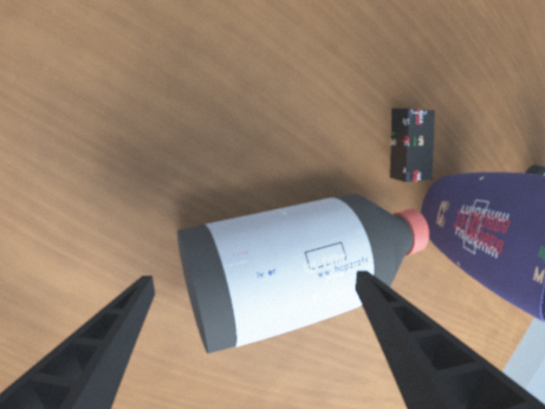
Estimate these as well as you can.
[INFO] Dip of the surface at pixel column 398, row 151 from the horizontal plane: 90 degrees
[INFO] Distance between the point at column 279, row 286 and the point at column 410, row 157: 13.9 centimetres
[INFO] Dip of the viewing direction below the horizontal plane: 64 degrees
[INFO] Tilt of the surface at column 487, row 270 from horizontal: 85 degrees
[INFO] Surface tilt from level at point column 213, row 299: 20 degrees
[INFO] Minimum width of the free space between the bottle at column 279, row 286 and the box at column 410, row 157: 1.9 centimetres
